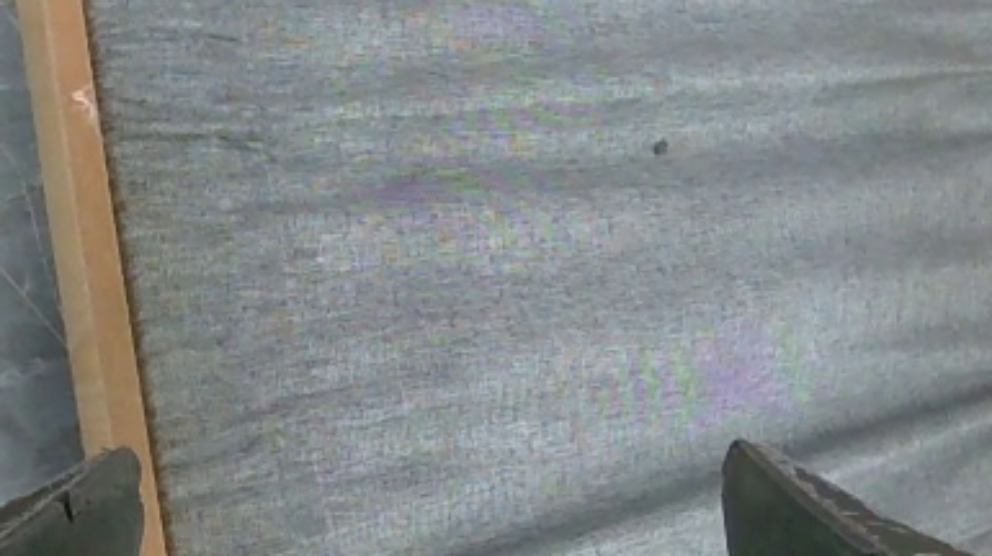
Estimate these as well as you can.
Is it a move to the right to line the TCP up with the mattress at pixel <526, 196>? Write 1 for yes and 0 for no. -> 1
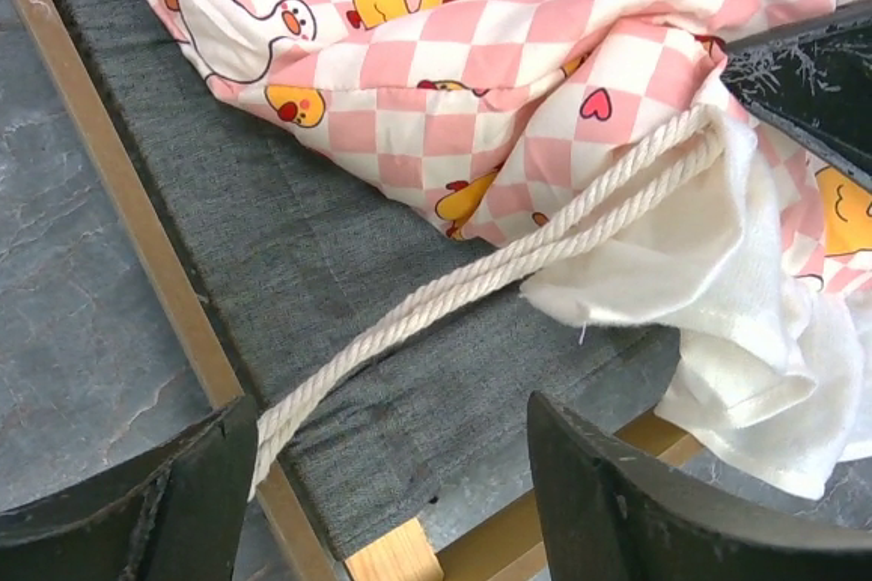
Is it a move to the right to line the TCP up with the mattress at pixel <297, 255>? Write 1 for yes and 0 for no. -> 0
